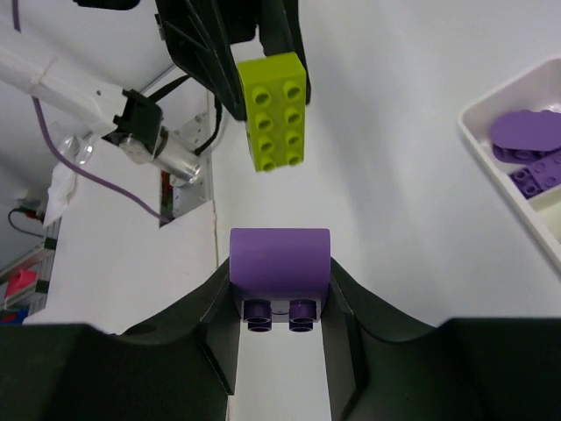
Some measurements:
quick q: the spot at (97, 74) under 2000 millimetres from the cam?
Yes.
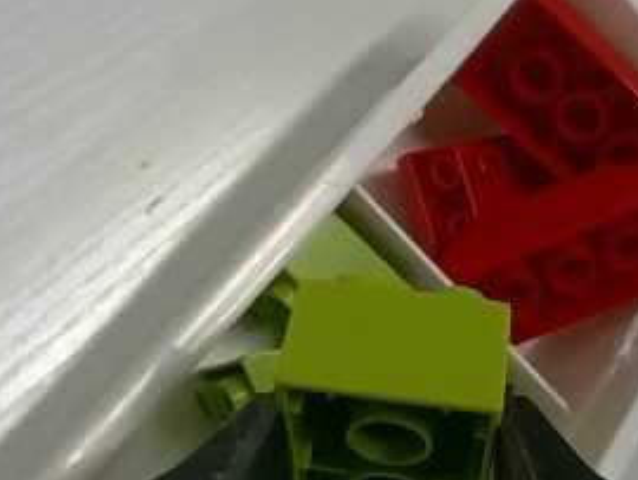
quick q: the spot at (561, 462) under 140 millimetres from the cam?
Yes.
